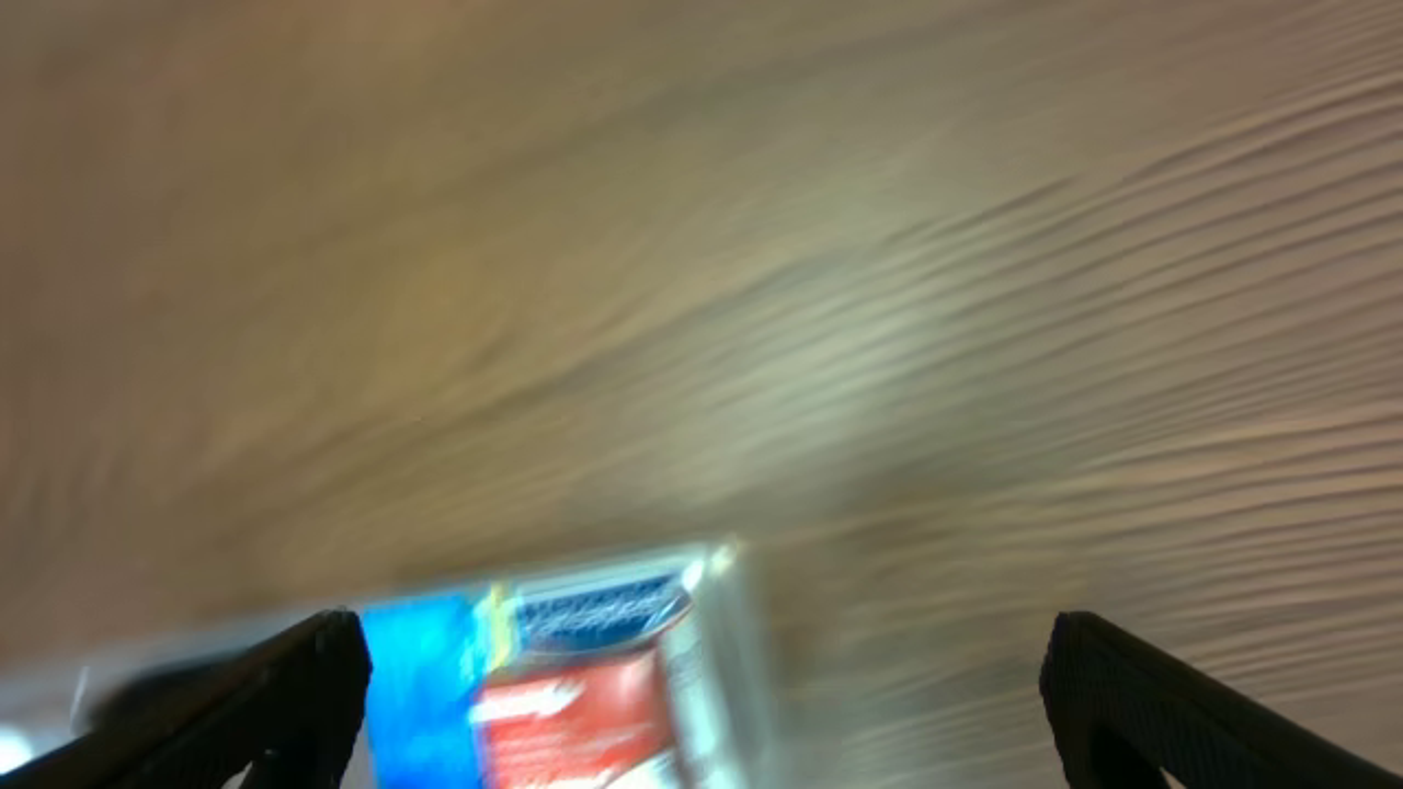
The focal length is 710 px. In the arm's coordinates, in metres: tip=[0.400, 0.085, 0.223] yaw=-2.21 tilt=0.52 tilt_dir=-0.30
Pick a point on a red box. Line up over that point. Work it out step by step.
Red box: at (573, 722)
Spot straight below the gripper: (793, 501)
Offset right in the image ≈ -0.074 m
Offset up in the image ≈ -0.072 m
Image right, in the arm's axes = (cos(yaw), sin(yaw)) = (cos(-2.21), sin(-2.21)) = (-0.597, -0.803)
Image up, in the arm's axes = (-sin(yaw), cos(yaw)) = (0.803, -0.597)
Move = offset right × image right + offset up × image up = -0.074 × (-0.597, -0.803) + (-0.072) × (0.803, -0.597) = (-0.014, 0.102) m
Goal = tip + move = (0.400, 0.085) + (-0.014, 0.102) = (0.386, 0.187) m
Length of the move = √((-0.014)² + 0.102²) = 0.103 m
Lined up already (within 0.02 m)? 0.103 ≥ 0.02, so no
